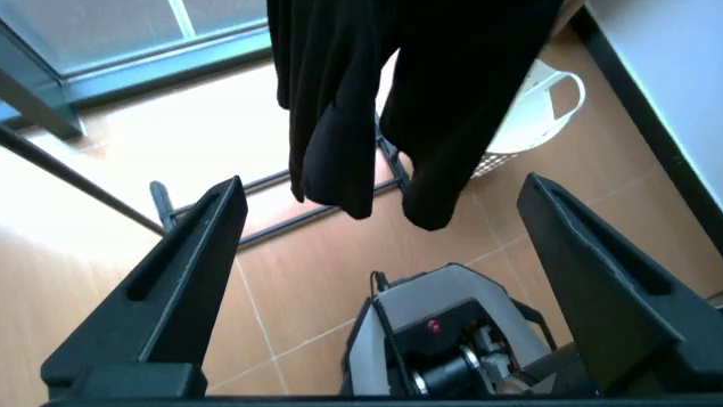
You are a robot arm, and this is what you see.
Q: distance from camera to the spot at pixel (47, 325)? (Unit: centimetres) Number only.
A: 104.6
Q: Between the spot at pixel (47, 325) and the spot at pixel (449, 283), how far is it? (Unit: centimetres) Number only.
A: 116.6
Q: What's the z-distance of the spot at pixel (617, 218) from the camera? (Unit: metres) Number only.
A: 1.437
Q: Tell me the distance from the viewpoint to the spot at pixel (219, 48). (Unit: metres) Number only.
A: 1.334
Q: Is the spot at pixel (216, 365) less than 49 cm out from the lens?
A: No.
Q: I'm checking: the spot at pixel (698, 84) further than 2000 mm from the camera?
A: No.
